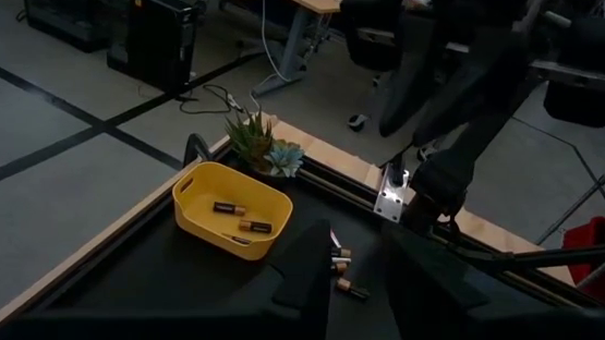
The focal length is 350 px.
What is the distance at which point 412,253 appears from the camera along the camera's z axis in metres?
0.079

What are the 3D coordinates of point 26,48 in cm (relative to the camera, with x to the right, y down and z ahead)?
(-166.5, -73.6, 222.2)

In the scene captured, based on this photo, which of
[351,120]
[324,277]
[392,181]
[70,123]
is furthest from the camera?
[351,120]

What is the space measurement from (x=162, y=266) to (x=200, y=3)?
136.52 inches

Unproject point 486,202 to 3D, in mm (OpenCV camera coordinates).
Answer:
(1226, 213, 2271)

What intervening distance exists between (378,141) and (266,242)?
2.217 meters

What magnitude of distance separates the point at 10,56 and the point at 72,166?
104.8 centimetres

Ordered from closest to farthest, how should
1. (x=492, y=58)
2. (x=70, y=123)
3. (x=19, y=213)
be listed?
1. (x=492, y=58)
2. (x=19, y=213)
3. (x=70, y=123)

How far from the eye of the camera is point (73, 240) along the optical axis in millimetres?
1332

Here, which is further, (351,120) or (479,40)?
(351,120)

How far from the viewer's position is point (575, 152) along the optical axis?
3.465m

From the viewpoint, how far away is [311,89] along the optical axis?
114.41 inches

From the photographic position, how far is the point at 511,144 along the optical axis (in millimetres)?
3187

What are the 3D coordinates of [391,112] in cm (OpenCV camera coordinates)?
(5.5, -3.5, 21.2)

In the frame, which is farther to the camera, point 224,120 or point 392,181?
point 224,120

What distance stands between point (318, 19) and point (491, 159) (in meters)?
1.836

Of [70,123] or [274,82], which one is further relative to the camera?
[274,82]

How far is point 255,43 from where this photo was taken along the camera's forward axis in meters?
3.287

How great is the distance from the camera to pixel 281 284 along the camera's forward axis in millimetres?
65

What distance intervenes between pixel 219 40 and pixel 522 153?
2909mm

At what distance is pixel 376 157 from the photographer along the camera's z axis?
238.8 centimetres

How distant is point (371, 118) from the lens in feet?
9.298

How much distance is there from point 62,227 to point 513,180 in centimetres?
284.7
